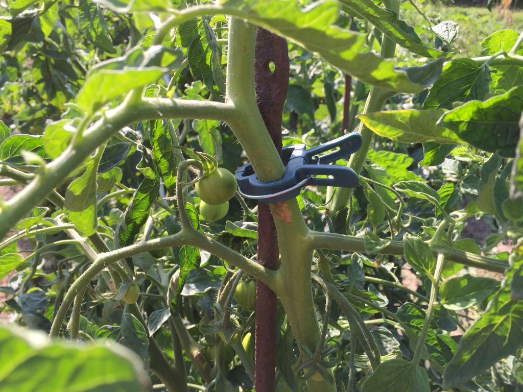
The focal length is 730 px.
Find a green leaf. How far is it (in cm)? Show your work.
Pixel: (125, 74)
Edge pixels: (76, 97), (179, 51)
Span in pixels = √((179 − 76)² + (97 − 51)²) = 113 px
Actual span ≈ 5.1 cm
Distance from the camera = focal length × actual span ÷ span in pixels = 730 × 5.1 ÷ 113 = 32.9 cm
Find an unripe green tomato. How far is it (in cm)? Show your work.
Pixel: (217, 187)
Edge pixels: (198, 195), (235, 178)
Span in pixels = √((235 − 198)² + (195 − 178)²) = 41 px
Actual span ≈ 2.7 cm
Distance from the camera = focal length × actual span ÷ span in pixels = 730 × 2.7 ÷ 41 = 48.1 cm
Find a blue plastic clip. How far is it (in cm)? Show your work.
Pixel: (303, 171)
Edge pixels: (239, 191), (360, 146)
Span in pixels = √((360 − 239)² + (191 − 146)²) = 129 px
Actual span ≈ 7.9 cm
Distance from the camera = focal length × actual span ÷ span in pixels = 730 × 7.9 ÷ 129 = 44.7 cm
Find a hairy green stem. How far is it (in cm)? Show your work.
Pixel: (429, 310)
Edge pixels: (415, 365), (442, 254)
Span in pixels = √((442 − 415)² + (365 − 254)²) = 114 px
Actual span ≈ 6.9 cm
Distance from the camera = focal length × actual span ÷ span in pixels = 730 × 6.9 ÷ 114 = 44.2 cm
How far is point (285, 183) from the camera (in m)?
0.440
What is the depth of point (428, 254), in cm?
43.8
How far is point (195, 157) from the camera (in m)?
0.478
